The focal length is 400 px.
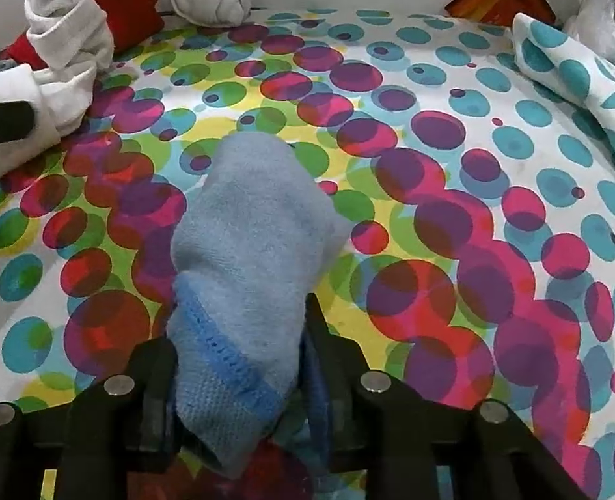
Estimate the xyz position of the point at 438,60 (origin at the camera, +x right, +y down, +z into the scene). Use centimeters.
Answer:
(8.7, -11.5, 22.3)

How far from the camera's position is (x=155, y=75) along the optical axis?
0.22 metres

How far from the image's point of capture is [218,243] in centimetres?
8.9

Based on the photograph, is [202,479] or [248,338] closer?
[248,338]

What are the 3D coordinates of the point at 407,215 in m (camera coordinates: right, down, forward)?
(0.040, -0.013, 0.158)

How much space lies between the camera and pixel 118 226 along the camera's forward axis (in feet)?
0.52

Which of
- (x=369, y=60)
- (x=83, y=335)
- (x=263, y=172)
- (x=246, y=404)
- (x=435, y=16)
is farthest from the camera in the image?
(x=435, y=16)

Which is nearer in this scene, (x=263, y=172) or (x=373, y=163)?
(x=263, y=172)

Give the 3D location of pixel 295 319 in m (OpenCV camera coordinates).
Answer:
(-0.003, 0.017, 0.095)

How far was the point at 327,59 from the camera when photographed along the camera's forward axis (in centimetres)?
22.3

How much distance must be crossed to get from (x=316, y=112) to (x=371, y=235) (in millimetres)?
78

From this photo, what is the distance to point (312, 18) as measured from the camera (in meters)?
0.26

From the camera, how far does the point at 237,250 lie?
90 mm

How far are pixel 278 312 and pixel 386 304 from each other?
59 mm

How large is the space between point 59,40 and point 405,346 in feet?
0.73

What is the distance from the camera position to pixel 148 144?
18.6 cm

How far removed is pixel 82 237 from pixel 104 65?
0.12 meters

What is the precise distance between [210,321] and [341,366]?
0.03 meters

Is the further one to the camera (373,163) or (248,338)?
(373,163)

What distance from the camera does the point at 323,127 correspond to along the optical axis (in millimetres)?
189

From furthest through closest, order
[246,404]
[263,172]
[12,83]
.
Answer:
[12,83] > [263,172] > [246,404]

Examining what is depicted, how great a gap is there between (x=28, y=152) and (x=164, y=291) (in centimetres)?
11.8

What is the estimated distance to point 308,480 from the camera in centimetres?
10.6
